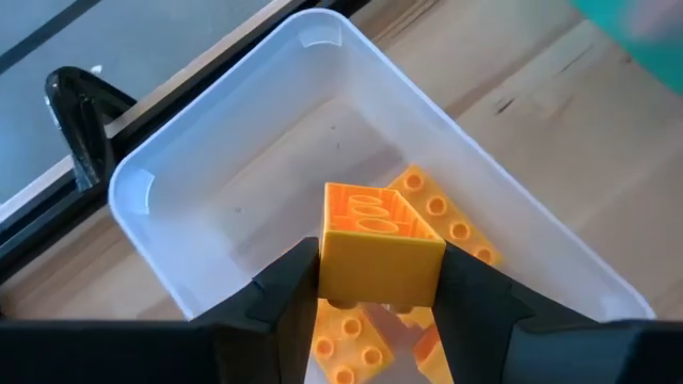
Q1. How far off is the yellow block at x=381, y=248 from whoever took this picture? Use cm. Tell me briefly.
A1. The yellow block at x=381, y=248 has a depth from the camera of 9.0 centimeters.

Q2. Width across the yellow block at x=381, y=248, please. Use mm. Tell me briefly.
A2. The breadth of the yellow block at x=381, y=248 is about 33 millimeters.

